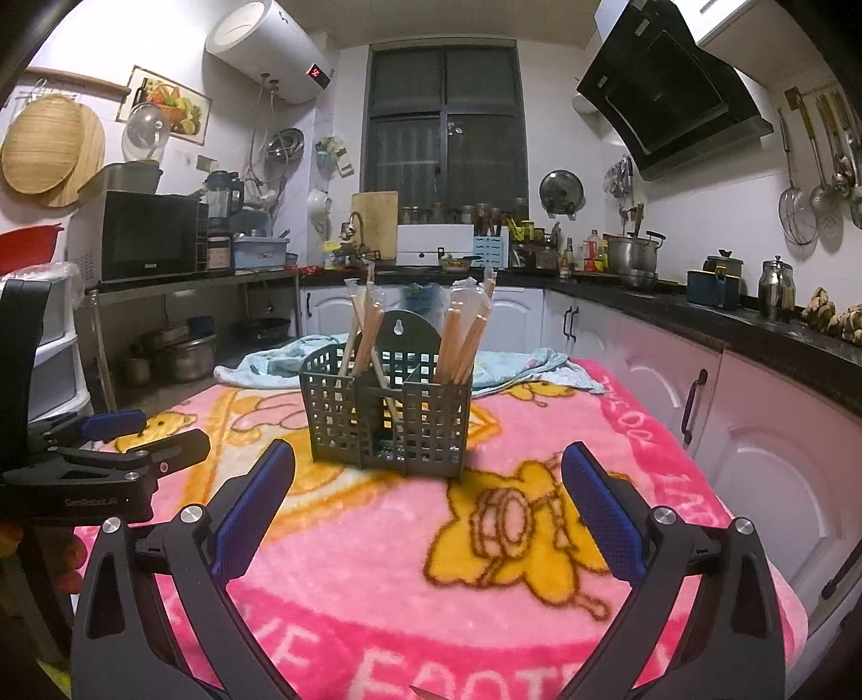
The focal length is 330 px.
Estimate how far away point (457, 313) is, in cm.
26.4
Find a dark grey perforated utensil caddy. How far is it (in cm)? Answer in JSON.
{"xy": [348, 414], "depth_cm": 32.7}
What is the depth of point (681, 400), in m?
0.447
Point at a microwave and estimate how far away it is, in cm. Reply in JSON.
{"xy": [162, 234], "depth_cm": 71.9}
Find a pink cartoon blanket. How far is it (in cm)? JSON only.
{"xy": [378, 584], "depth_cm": 19.3}
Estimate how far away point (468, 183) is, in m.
2.034
